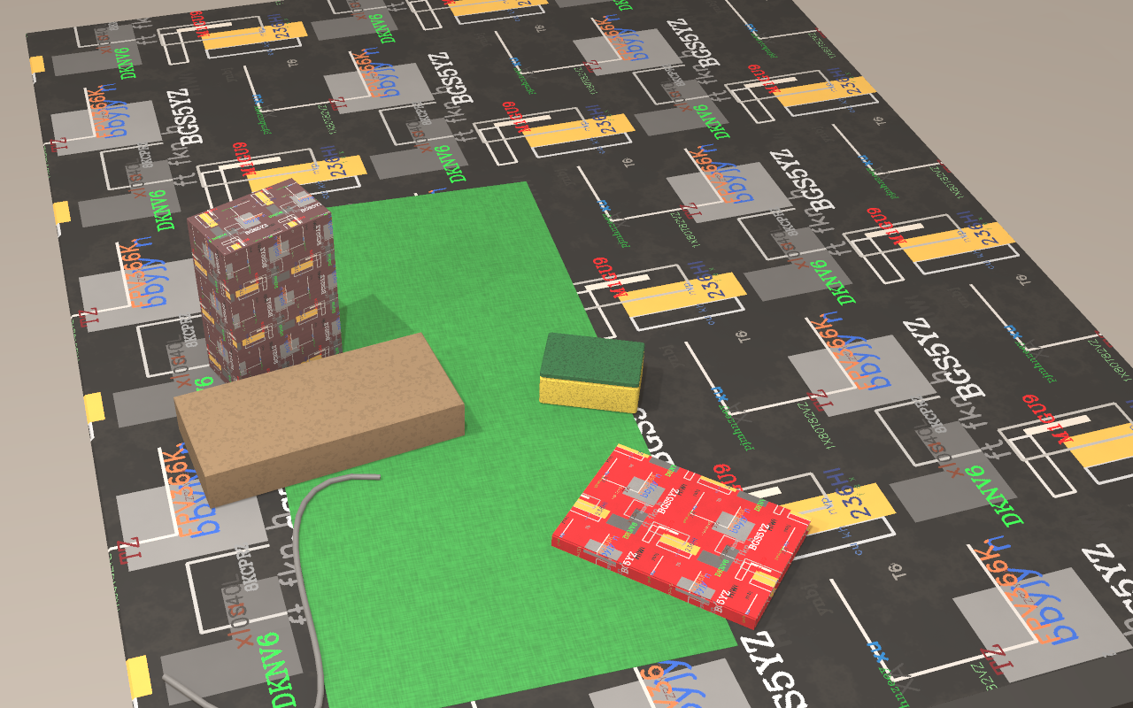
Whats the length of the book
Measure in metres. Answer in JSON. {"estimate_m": 0.17}
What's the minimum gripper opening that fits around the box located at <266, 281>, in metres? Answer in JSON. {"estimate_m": 0.12}
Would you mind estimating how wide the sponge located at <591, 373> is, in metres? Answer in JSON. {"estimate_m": 0.09}
